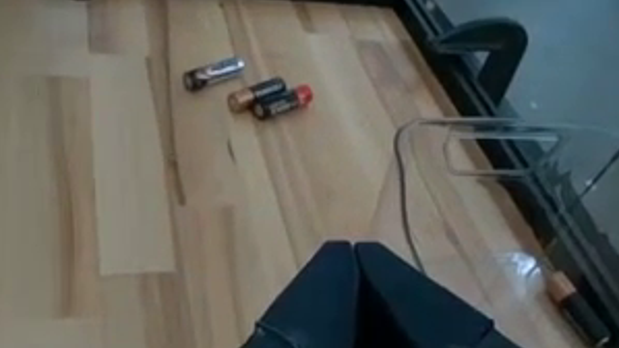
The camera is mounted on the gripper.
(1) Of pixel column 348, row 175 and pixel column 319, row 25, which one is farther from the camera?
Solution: Pixel column 319, row 25
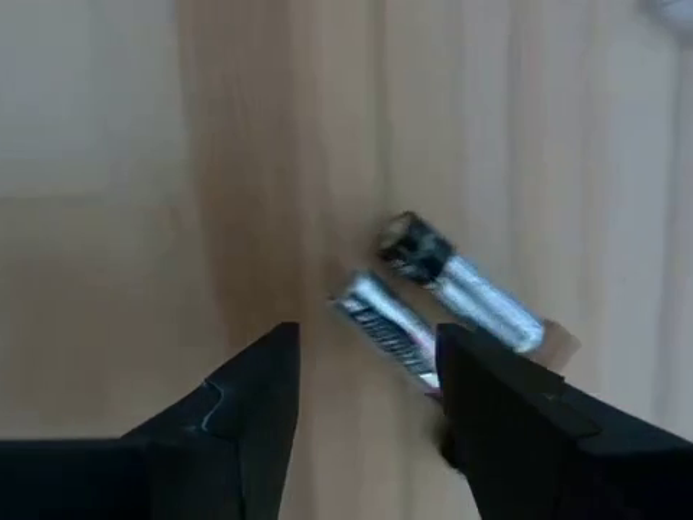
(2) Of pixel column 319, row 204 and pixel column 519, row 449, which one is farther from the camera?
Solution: Pixel column 319, row 204
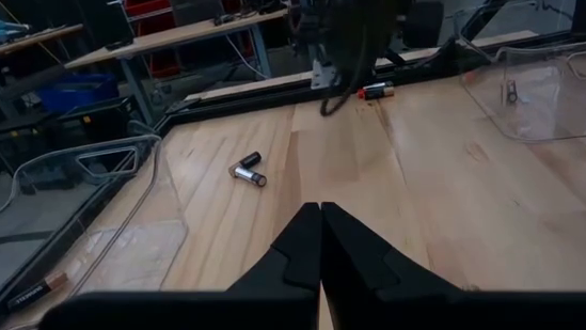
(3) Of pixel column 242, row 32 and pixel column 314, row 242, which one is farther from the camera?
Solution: Pixel column 242, row 32
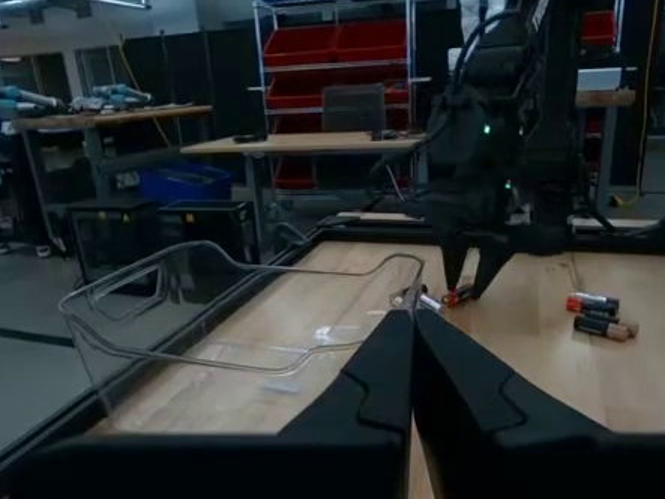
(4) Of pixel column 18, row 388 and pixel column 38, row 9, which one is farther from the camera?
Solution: Pixel column 38, row 9
